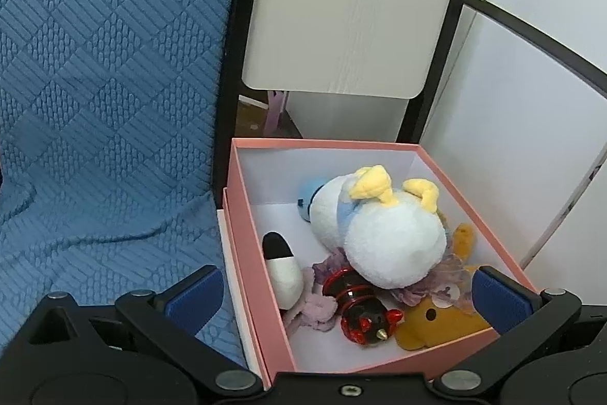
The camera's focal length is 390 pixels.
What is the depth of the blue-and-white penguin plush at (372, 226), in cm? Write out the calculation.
Real size: about 13.5 cm
Edges: (363, 168), (383, 288)
Size in pixels = sqrt((383 - 363)^2 + (288 - 168)^2) = 122 px
Distance from the camera = focal length * real size / size in pixels = 390 * 13.5 / 122 = 43.2 cm
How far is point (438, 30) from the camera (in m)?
0.609
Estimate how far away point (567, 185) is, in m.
0.508
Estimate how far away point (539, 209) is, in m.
0.554
